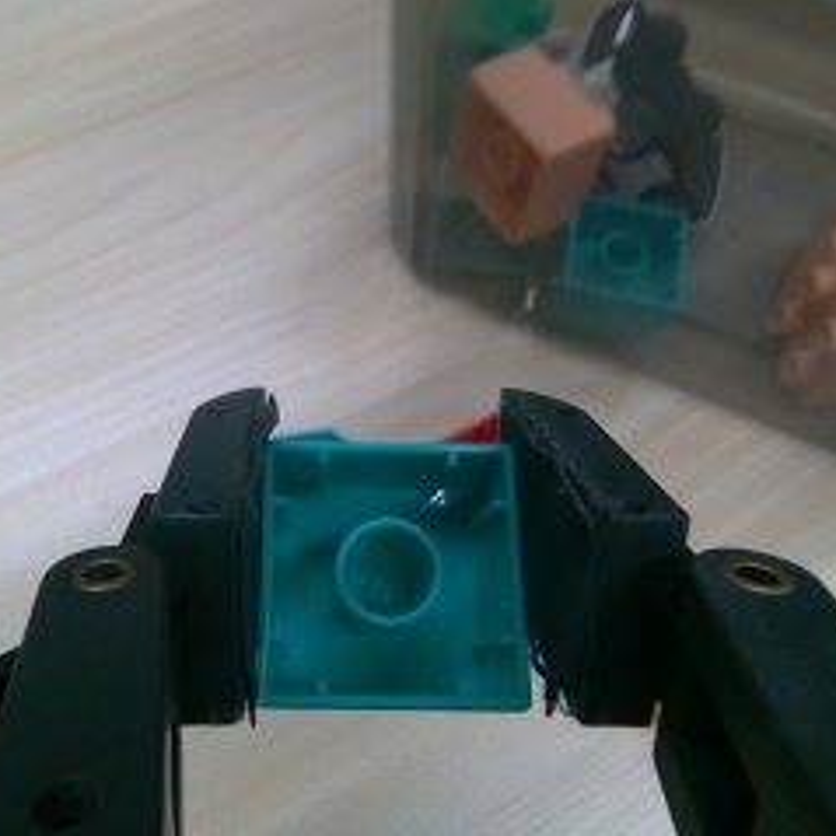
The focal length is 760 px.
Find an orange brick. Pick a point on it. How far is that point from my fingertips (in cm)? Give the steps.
Where the fingertips would meet: at (382, 466), depth ~ 11.4 cm
Orange brick: at (536, 127), depth ~ 16.9 cm
Forward = object depth - fingertip depth = 16.9 - 11.4 = 5.5 cm
Right of the fingertips ~ 3.9 cm
Down from the fingertips ~ -7.2 cm
Straight-line distance = sqrt(forward**2 + right**2 + down**2) = sqrt(5.5**2 + 3.9**2 + (-7.2)**2) = 9.9 cm
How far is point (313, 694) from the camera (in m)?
0.087
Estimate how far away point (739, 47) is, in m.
0.280
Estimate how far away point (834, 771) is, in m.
0.050
